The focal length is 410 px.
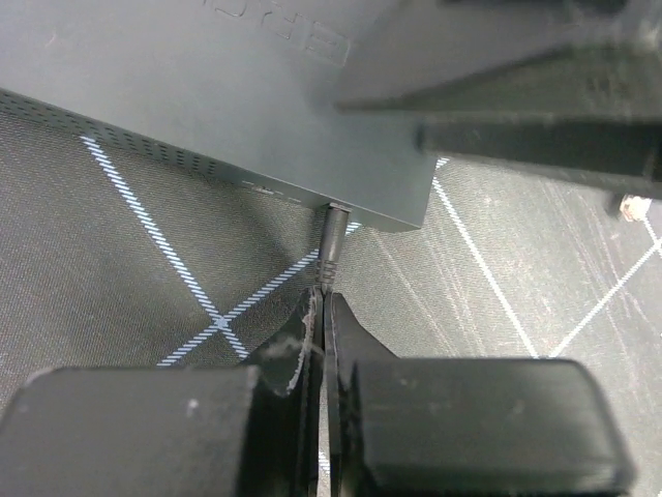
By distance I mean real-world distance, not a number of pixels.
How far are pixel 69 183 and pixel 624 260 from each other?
0.828 feet

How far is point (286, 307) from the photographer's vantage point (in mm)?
149

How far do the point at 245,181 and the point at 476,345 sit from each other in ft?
0.393

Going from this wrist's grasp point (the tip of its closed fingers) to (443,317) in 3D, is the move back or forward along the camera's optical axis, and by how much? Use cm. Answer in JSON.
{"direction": "forward", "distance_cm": 2.2}

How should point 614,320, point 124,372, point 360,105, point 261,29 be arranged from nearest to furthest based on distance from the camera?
point 124,372, point 360,105, point 261,29, point 614,320

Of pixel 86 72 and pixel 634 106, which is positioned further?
pixel 86 72

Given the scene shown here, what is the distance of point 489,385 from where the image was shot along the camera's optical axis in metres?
0.033

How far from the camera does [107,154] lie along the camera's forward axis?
131 mm

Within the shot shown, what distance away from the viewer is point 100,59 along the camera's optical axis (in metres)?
0.108

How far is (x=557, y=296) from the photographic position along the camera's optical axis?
194 millimetres

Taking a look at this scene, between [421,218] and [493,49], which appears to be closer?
[493,49]

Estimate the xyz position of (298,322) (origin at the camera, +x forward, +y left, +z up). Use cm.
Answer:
(11.0, 0.9, -1.9)

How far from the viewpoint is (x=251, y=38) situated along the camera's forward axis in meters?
0.122

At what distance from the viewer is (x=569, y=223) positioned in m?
0.199

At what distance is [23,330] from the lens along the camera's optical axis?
0.121 meters

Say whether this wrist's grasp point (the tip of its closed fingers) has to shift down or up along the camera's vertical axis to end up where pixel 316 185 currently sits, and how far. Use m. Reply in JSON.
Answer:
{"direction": "up", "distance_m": 0.039}

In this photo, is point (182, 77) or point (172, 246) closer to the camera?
point (182, 77)

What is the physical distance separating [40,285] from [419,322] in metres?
0.134

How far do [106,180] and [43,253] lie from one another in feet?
0.095

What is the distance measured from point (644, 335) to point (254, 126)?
22.8 centimetres

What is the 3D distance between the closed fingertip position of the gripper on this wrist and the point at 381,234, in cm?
3.6

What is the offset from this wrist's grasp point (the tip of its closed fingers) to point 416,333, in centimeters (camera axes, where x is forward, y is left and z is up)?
(1.8, -3.8, -1.6)

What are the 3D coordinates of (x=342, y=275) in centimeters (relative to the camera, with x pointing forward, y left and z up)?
(15.7, -0.4, -1.0)

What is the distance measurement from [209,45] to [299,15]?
0.102ft

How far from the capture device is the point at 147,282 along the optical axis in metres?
0.134

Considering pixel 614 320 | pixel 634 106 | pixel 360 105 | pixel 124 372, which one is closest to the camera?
pixel 124 372

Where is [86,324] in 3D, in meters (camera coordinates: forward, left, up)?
(0.127, 0.078, -0.023)
